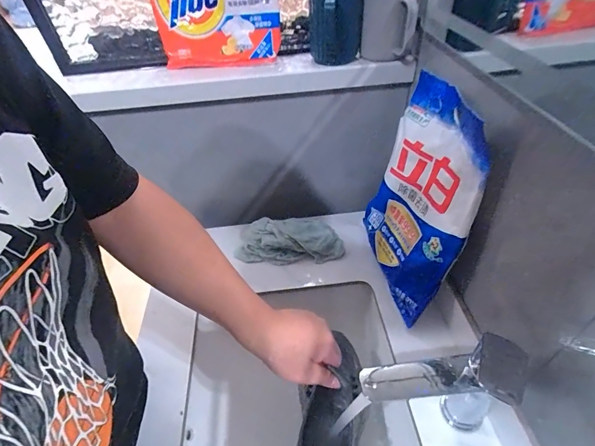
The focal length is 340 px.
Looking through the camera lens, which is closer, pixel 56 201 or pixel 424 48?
pixel 56 201

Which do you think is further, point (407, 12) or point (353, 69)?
point (353, 69)

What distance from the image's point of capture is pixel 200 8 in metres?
0.511

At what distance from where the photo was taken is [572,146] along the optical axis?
0.252 m

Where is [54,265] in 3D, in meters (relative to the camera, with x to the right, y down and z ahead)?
(-0.182, 0.032, 0.252)

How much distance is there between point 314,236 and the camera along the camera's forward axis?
0.619m

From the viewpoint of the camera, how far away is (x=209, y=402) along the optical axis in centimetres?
51.8

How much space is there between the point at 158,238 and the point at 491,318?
0.418 meters

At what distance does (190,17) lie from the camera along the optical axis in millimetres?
521

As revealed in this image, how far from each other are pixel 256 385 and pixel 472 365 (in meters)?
0.444

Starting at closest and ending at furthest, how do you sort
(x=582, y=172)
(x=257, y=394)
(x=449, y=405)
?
(x=582, y=172) → (x=449, y=405) → (x=257, y=394)

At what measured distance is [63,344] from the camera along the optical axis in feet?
0.876

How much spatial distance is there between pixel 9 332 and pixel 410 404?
1.447ft

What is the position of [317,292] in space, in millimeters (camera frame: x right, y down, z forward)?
(35, 122, 588)

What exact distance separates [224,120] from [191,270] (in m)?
0.380

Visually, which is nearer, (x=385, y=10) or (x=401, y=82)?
(x=385, y=10)

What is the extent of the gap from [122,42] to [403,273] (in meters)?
0.597

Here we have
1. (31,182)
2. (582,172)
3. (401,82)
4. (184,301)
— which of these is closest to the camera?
(31,182)

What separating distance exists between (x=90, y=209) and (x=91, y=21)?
40.4 cm

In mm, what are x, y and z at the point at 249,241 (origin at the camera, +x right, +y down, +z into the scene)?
(-92, 36, 643)

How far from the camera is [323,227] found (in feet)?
2.098

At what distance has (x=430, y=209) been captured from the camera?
0.482 meters

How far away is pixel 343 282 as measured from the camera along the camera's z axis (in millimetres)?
591
